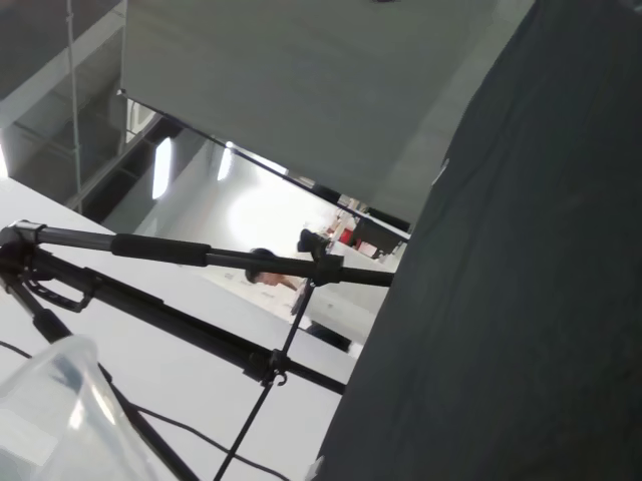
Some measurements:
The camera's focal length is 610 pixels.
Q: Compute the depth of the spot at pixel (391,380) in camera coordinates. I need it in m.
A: 0.4 meters.
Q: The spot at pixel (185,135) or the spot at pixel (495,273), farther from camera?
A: The spot at pixel (185,135).
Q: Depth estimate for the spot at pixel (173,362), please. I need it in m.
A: 1.9 meters.
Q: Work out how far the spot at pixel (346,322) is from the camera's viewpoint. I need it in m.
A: 2.6 meters.
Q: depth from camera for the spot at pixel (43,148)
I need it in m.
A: 5.6 meters.
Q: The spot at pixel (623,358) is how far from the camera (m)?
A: 0.2 meters.
